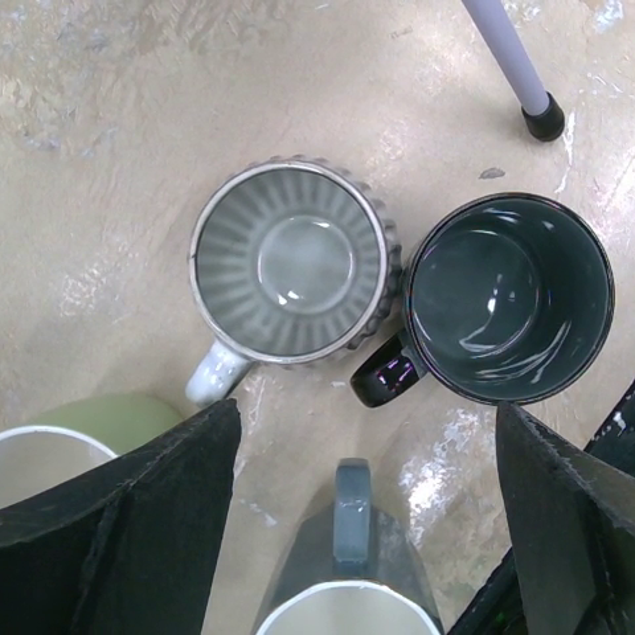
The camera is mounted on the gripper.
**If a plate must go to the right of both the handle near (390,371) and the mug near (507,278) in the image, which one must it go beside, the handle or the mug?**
The mug

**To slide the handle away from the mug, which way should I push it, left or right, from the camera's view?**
Left

